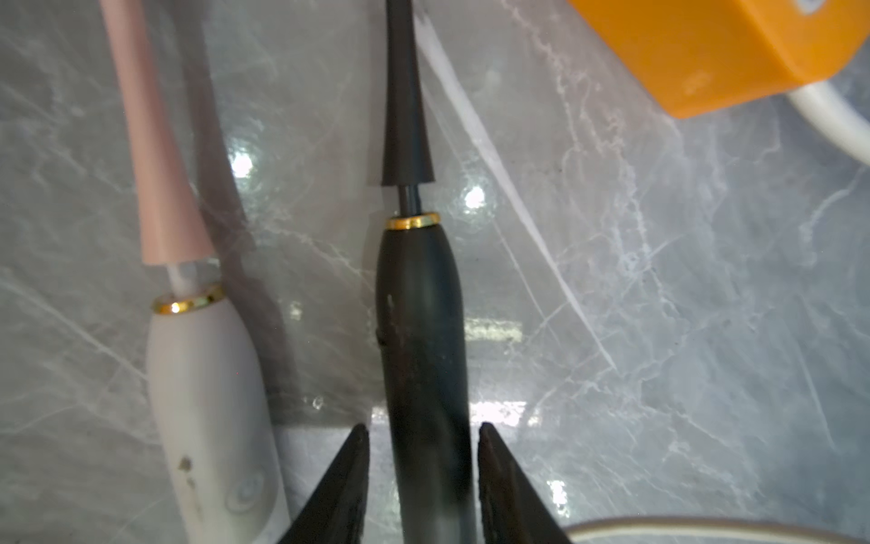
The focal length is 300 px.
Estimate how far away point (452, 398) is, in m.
0.080
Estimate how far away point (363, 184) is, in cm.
8.6
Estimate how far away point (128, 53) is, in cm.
6.1
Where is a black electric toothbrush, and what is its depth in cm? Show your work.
Location: (418, 293)
Opposite edges: (376, 275), (456, 270)
Apparent size = √((456 - 376)² + (275 - 270)²) = 80 px
Actual size ≈ 2.0 cm
Depth = focal length · actual size / apparent size = 300 · 2.0 / 80 = 7.5 cm
